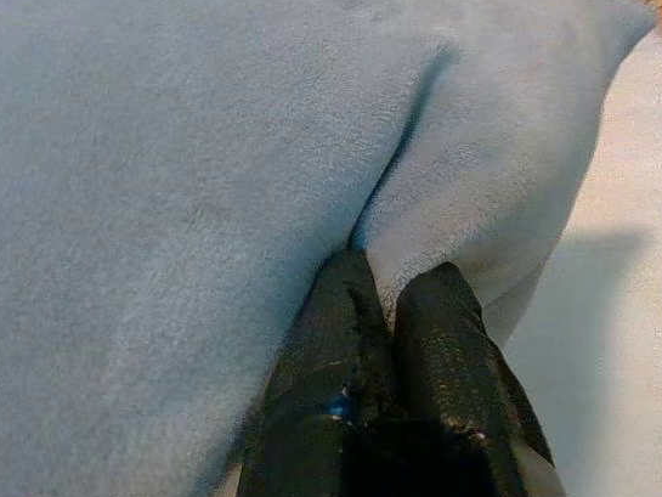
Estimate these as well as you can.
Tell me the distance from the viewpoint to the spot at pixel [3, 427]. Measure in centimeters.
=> It's about 6.9 centimeters away.
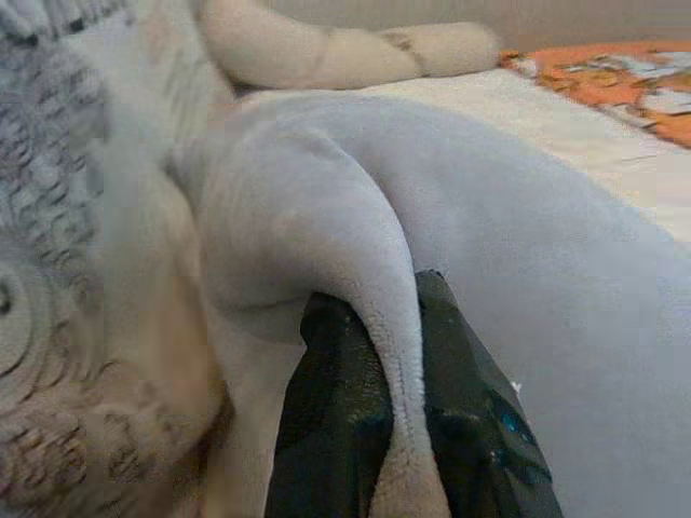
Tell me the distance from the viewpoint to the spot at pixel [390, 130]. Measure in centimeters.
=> It's about 13.0 centimeters away.
